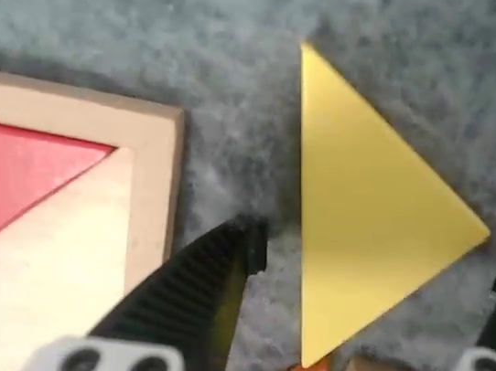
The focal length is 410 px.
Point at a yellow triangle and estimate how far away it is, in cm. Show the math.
Pixel: (384, 224)
Edges: (302, 205), (465, 205)
Span in the image = 465 - 302 = 163 px
True span ~ 4.1 cm
Depth = focal length * true span / span in the image = 410 * 4.1 / 163 = 10.3 cm
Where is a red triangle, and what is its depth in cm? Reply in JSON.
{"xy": [35, 163], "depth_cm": 9.7}
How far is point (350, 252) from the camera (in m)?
0.108
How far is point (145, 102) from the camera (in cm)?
9.9
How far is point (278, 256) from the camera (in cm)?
11.7
